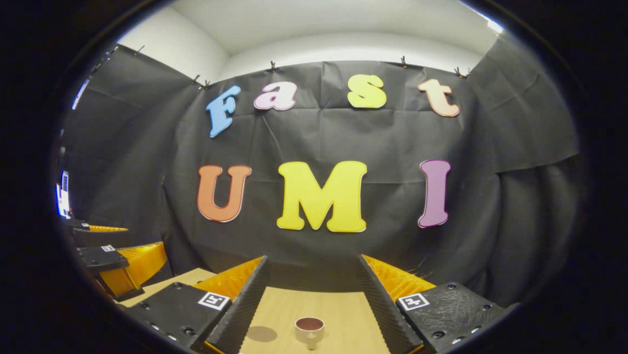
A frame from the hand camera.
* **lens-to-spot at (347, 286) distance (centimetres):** 64.1
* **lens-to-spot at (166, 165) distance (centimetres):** 78.3
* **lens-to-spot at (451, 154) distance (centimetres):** 66.0
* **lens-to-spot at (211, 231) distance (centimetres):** 76.7
